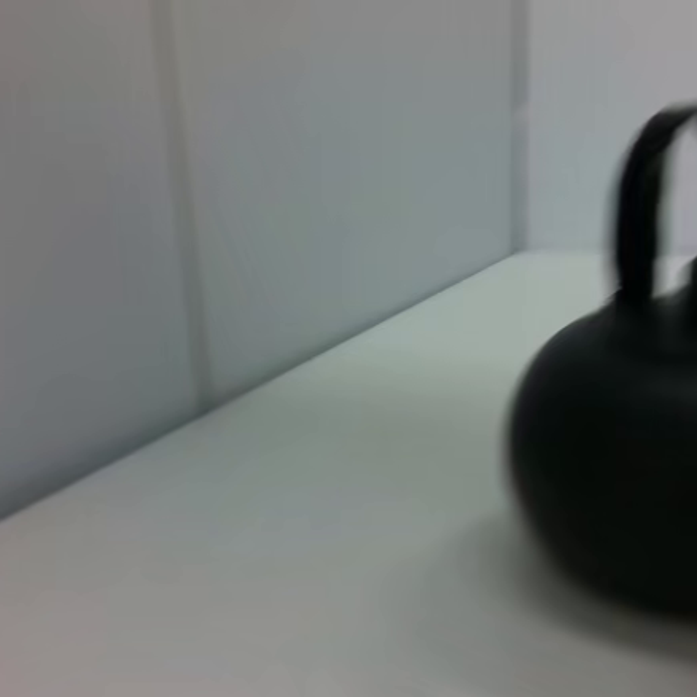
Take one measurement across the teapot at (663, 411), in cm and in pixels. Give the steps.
Real span ~ 16.5 cm
Edges: (663, 110), (663, 613)
Span in pixels = 613 - 110 = 503 px
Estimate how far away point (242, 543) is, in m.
0.397
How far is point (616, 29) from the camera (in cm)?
74.0
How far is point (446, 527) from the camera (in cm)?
39.1
